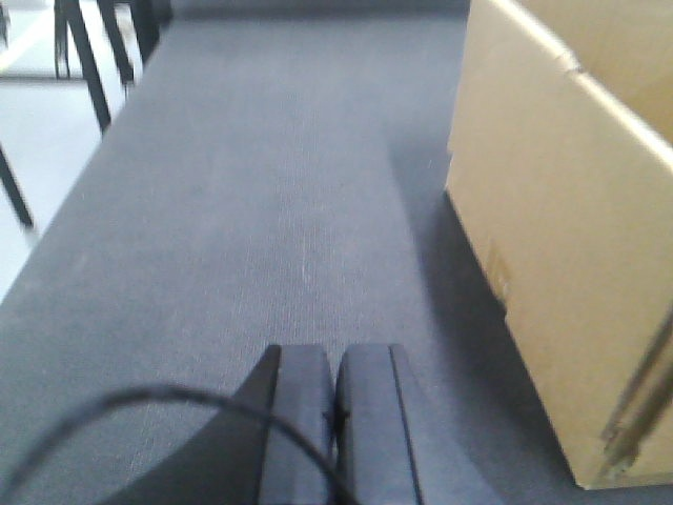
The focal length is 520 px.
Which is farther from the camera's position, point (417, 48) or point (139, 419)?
point (417, 48)

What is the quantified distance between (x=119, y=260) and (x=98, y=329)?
7.6cm

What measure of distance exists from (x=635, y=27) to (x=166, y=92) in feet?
1.79

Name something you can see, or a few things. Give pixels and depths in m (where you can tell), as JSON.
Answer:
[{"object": "carton", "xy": [568, 241], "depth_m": 0.291}, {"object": "black cable", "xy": [160, 394]}]

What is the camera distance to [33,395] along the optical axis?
34.6 centimetres

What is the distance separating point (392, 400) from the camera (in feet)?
0.28

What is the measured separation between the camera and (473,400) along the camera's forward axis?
34.7 cm

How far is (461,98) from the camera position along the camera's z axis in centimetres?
46.7

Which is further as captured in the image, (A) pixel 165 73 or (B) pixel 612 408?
(A) pixel 165 73

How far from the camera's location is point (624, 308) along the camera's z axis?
0.24 metres

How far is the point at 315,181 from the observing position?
1.780 feet

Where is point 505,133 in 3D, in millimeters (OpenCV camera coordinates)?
(128, -68, 369)

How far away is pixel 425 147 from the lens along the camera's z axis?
0.60 metres

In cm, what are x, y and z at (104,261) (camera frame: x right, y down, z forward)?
(-18.7, 2.7, 44.6)

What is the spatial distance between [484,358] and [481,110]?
193mm

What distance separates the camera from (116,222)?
1.596ft

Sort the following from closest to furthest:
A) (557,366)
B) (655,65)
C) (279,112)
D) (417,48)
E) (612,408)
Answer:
(612,408) → (557,366) → (655,65) → (279,112) → (417,48)
